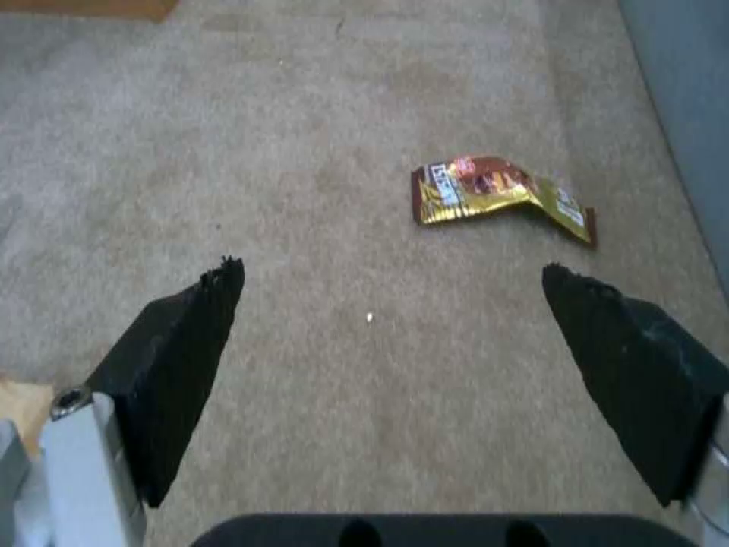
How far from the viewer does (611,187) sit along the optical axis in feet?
1.436

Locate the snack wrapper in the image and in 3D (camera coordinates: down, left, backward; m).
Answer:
(493,190), at (-0.071, -0.142, -0.410)

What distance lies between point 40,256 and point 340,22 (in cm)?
52.2

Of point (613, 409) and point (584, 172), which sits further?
point (584, 172)

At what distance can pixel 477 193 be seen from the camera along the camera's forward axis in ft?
1.375

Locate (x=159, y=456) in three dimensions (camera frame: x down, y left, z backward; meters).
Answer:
(0.028, 0.042, -0.076)

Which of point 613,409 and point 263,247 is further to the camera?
point 263,247

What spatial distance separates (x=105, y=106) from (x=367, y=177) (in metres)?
0.434

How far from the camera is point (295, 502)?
0.297 metres

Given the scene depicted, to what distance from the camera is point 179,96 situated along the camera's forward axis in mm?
577

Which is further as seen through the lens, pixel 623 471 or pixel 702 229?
pixel 702 229

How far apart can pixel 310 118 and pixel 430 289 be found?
277 mm

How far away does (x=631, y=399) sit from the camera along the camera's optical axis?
90 millimetres

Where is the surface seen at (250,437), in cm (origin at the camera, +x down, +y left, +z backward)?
(10.6, 10.1, -32.3)

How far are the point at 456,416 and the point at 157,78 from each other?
24.04 inches

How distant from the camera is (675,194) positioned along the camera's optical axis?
42.4 centimetres

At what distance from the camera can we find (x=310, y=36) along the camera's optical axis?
2.117 ft

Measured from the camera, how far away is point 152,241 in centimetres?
43.6
